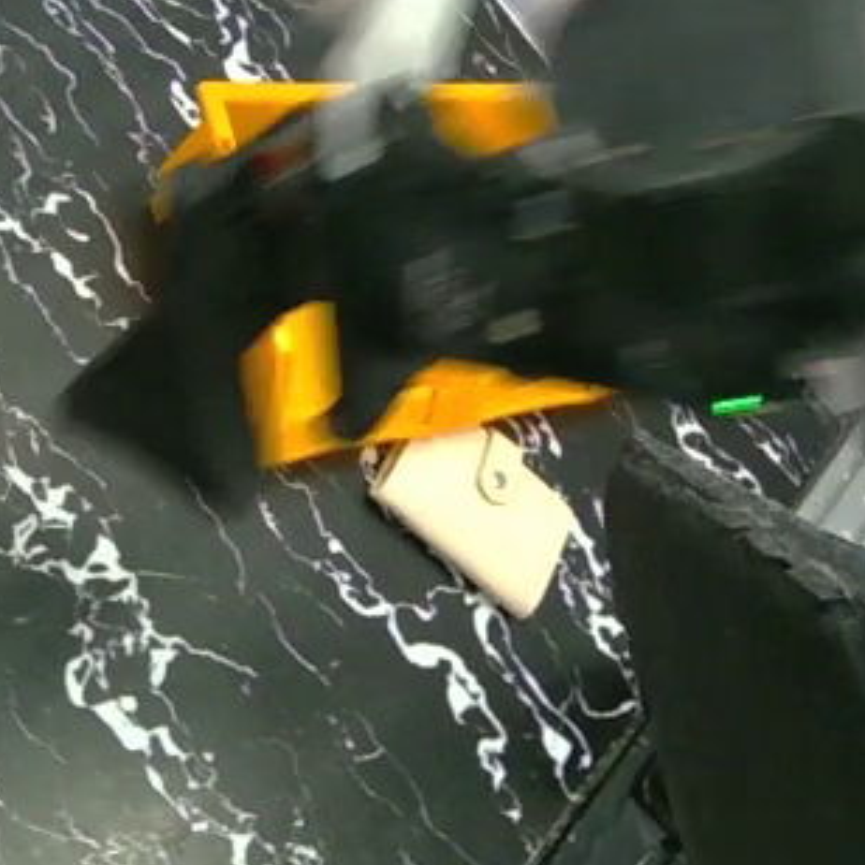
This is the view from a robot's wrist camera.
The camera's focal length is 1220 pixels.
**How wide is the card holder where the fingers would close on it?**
Somewhere near 0.105 meters.

